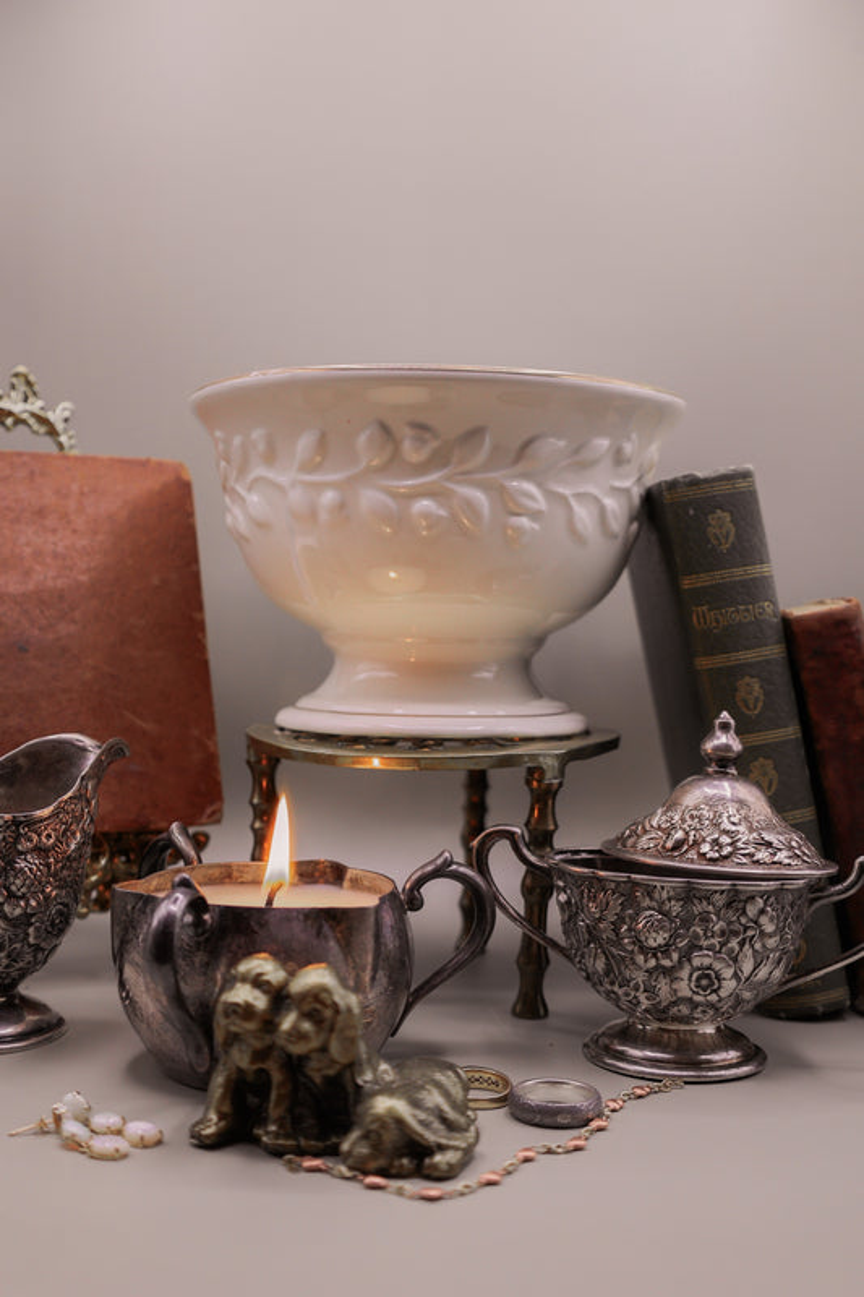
Between the silver cup candle near (x=281, y=926) and the surface at (x=334, y=159), how far is it? (in millimeters)
491 mm.
Please compute the straight-line distance between the white ceramic pedestal bowl near (x=432, y=530) and the green book with gold lettering near (x=727, y=667). (in millimeters)
123 mm.
What's the depth to the green book with gold lettering near (x=727, y=667)? (in millimeters)
853 mm.
Who's closer to the camera, the brass stand or the silver cup candle?
The silver cup candle.
quick check: the surface at (x=227, y=352) or the sugar bowl lid closer to cam?
The sugar bowl lid.
